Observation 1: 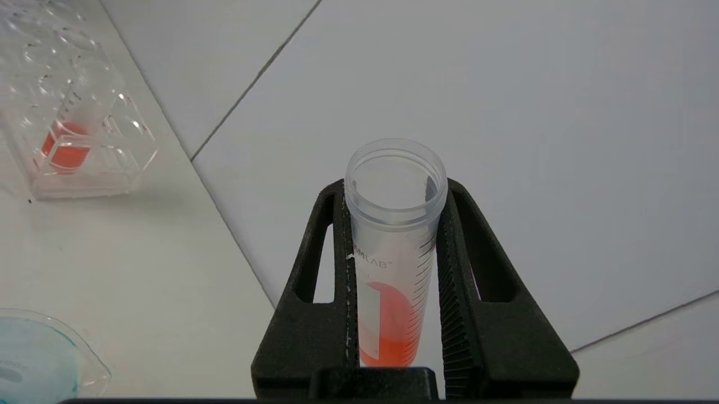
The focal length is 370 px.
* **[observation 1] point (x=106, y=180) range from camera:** 34.3 centimetres
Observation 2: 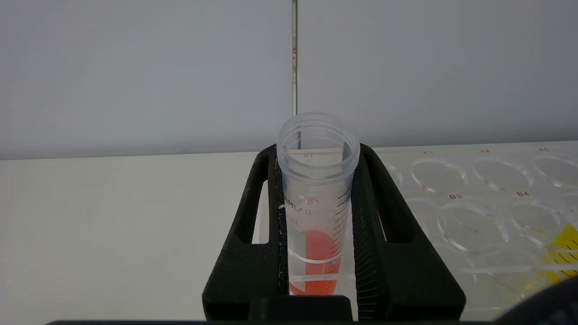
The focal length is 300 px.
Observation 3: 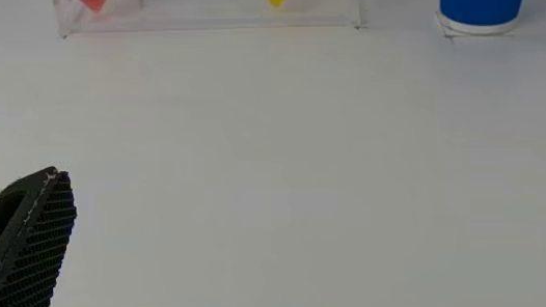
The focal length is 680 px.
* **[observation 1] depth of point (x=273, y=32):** 39.4 centimetres
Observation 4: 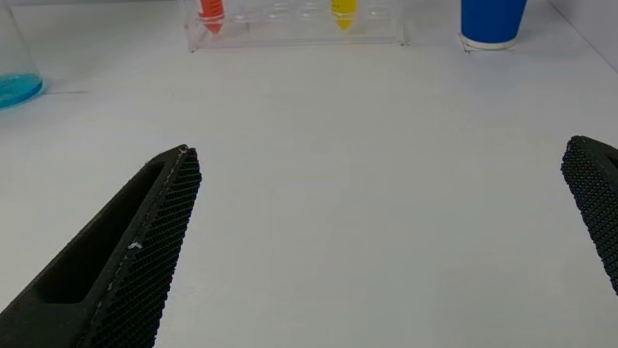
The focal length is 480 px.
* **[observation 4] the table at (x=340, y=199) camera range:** 32.6 centimetres
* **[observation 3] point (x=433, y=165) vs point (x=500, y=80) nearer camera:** point (x=433, y=165)
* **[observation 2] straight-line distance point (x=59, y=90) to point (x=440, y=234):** 33.4 centimetres
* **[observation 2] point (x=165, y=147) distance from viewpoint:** 30.0 centimetres
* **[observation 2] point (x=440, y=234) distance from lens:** 21.1 centimetres
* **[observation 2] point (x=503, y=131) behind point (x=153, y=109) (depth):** 4.1 centimetres
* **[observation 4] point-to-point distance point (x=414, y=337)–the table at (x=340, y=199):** 11.3 centimetres
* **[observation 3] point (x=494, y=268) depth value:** 30.5 centimetres
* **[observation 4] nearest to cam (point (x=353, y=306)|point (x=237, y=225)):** point (x=353, y=306)
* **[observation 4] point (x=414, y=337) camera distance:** 23.8 centimetres
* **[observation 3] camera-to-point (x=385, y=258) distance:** 31.3 centimetres
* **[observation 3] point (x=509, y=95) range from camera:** 43.8 centimetres
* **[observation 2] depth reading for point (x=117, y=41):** 23.2 centimetres
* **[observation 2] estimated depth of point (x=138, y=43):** 23.4 centimetres
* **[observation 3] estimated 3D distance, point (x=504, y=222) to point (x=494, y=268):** 3.5 centimetres
